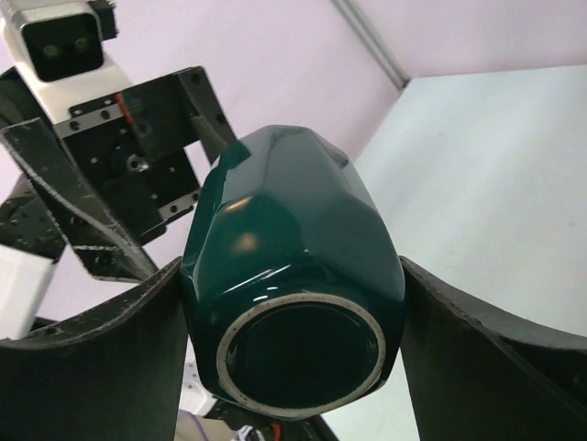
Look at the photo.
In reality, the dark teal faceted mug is 6 centimetres wide.
